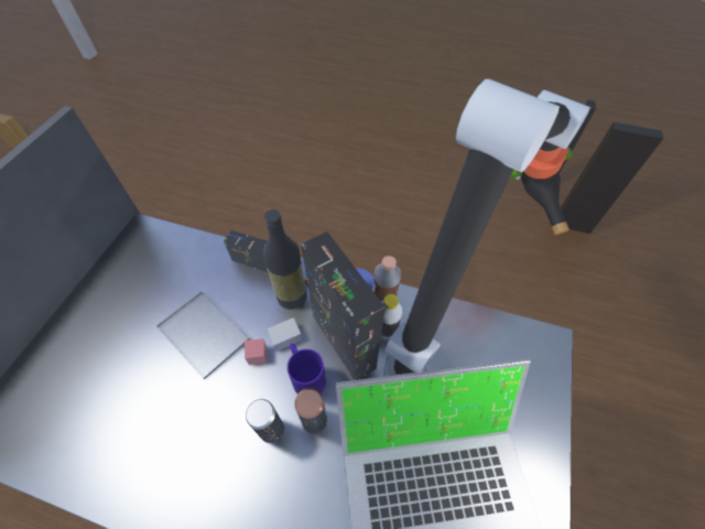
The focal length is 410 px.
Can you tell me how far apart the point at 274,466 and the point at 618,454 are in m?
1.453

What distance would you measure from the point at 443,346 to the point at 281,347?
37.0cm

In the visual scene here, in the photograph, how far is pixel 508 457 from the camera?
0.789 m

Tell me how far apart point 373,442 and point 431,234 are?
1541mm

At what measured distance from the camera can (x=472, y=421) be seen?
0.776m

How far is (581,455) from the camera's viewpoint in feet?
5.139

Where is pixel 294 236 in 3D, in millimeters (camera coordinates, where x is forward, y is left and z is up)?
(2173, 310, 150)

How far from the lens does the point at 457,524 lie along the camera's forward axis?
0.728 m

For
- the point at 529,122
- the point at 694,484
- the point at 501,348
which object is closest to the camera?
the point at 529,122

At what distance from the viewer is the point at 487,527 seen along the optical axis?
725mm

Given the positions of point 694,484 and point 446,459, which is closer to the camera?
point 446,459

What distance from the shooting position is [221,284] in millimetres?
1025

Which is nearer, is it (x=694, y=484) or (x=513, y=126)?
(x=513, y=126)

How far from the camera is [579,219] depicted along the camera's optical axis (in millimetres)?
2123

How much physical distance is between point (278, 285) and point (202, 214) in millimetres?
1552

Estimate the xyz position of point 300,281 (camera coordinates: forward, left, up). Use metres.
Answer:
(0.913, 0.118, -0.038)

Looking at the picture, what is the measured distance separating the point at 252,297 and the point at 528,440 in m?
0.687

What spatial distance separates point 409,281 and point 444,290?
1.414 metres

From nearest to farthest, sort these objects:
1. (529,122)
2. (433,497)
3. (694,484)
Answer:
1. (529,122)
2. (433,497)
3. (694,484)

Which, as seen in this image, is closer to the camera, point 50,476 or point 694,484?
point 50,476

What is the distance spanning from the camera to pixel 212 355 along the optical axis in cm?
91.7

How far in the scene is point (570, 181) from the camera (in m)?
2.407

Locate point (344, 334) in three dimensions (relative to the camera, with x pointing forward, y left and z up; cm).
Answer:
(76.3, 1.6, -13.1)
